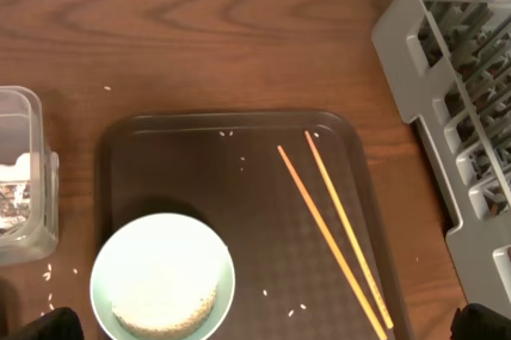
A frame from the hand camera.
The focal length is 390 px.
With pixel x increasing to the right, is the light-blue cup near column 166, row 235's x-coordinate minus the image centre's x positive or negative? negative
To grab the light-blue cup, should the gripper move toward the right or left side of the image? left
